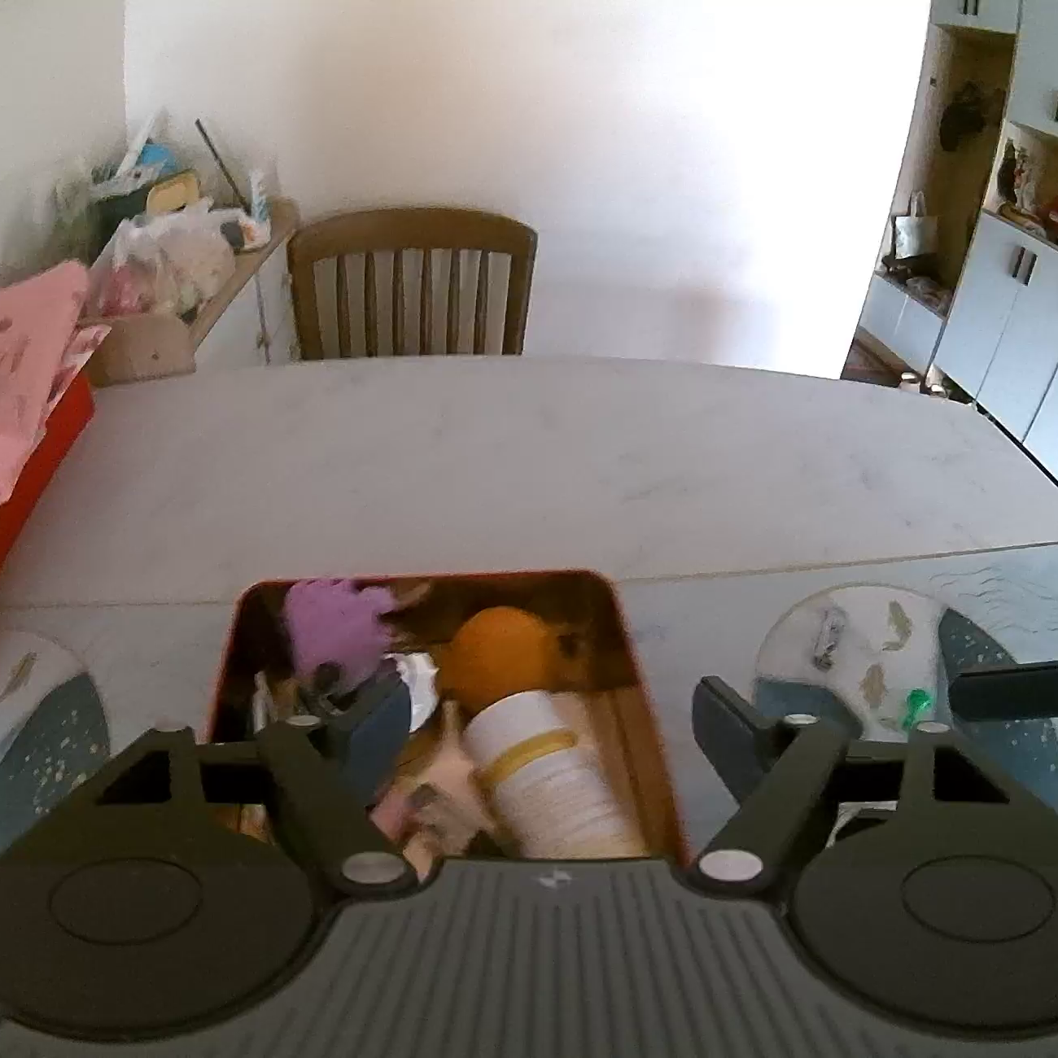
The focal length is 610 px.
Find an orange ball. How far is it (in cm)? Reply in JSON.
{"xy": [507, 652], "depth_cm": 26.2}
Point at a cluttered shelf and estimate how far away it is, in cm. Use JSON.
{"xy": [177, 229], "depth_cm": 55.6}
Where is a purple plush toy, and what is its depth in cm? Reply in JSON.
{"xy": [336, 623], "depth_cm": 24.1}
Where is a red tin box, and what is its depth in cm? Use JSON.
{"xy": [615, 654], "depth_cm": 28.4}
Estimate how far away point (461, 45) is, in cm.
80.2
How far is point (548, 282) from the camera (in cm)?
116.6
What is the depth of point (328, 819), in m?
0.067
